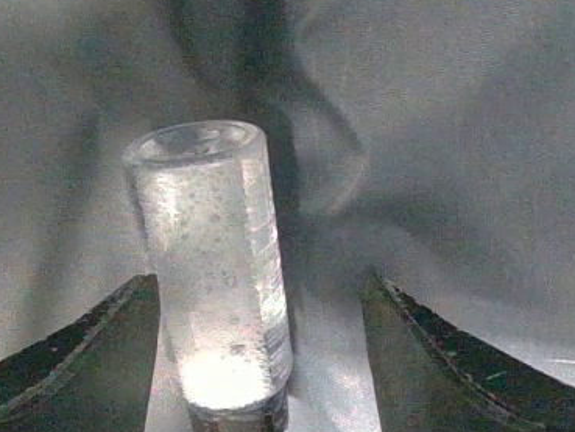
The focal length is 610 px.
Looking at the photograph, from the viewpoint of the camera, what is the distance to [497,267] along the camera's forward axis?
0.500 ft

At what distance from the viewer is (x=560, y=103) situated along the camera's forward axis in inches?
5.34

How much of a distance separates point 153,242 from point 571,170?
0.10 m

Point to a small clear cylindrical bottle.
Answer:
(211, 261)

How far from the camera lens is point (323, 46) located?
5.09 inches

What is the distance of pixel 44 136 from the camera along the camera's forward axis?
0.15 meters

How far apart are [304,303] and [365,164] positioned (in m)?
0.04

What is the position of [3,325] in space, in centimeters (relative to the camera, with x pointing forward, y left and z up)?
(15.7, 7.5, -2.9)

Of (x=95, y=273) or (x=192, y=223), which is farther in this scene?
(x=95, y=273)

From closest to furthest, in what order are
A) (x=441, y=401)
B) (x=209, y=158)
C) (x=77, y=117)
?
1. (x=441, y=401)
2. (x=209, y=158)
3. (x=77, y=117)

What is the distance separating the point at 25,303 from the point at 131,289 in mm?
48

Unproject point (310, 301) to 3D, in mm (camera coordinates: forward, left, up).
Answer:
(155, -6, -22)

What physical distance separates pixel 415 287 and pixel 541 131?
47 millimetres

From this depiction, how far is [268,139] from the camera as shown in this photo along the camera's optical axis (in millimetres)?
141

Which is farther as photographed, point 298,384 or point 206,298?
point 298,384

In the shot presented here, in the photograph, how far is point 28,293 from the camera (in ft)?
0.52

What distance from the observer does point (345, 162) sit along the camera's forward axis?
0.14 metres

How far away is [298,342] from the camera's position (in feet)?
0.53
